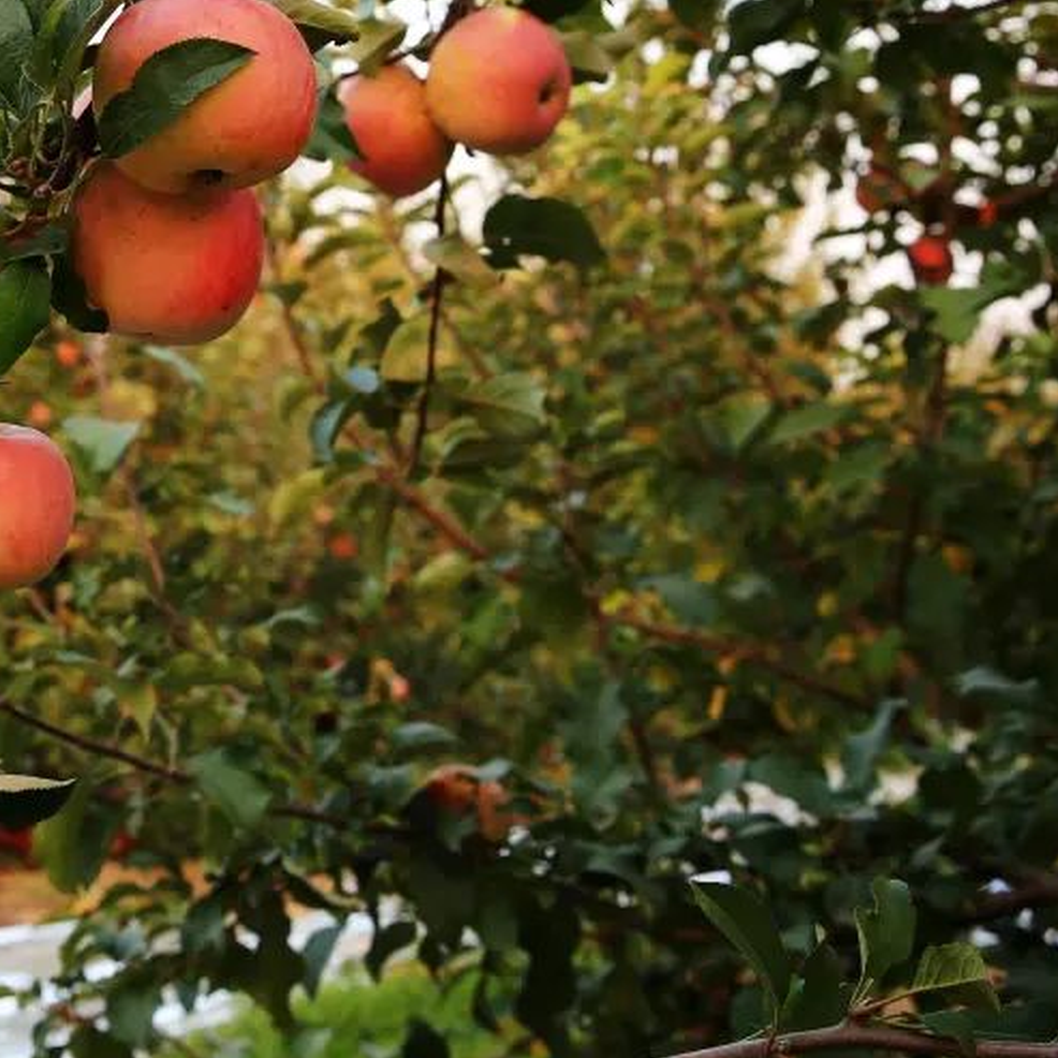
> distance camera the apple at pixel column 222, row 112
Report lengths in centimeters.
78.7
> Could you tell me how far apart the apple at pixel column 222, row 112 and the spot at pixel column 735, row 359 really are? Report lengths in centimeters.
168.6
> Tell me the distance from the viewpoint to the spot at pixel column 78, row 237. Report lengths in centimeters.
84.0
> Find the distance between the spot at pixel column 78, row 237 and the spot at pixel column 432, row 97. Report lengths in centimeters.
39.2
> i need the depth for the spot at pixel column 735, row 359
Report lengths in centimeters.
240.5
